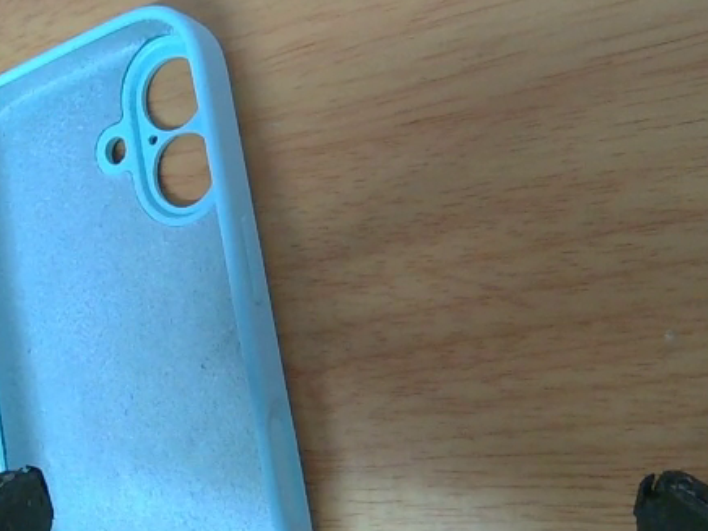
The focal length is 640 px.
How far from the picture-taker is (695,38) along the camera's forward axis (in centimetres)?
10.5

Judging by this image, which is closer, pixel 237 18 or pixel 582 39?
pixel 582 39

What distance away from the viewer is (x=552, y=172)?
0.370ft

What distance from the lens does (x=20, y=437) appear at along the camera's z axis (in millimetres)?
152

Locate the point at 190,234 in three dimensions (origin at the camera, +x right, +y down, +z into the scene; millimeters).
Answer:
(-36, -7, 139)

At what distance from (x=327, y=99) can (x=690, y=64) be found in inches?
2.55

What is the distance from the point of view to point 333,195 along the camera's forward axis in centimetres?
12.8

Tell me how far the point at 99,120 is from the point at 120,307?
0.04m

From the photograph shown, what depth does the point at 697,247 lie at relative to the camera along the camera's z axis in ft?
0.34

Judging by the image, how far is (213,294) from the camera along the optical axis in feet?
0.45

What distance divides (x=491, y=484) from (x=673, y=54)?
0.08 meters

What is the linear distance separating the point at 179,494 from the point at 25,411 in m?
0.05

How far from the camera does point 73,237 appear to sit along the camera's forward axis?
152mm

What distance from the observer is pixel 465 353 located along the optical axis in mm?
118

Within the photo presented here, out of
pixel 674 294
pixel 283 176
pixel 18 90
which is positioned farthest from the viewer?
pixel 18 90

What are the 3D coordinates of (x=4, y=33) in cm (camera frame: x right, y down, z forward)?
(-9.1, -6.1, 16.4)

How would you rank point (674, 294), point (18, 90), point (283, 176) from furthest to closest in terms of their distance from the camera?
point (18, 90) → point (283, 176) → point (674, 294)

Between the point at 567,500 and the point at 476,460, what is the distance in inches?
0.66

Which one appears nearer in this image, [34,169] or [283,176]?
[283,176]

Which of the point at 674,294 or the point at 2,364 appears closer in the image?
the point at 674,294

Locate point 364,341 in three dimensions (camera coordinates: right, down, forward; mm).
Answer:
(2, 15, 125)

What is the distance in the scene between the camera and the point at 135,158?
14.4cm

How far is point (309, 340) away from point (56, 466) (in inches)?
3.05
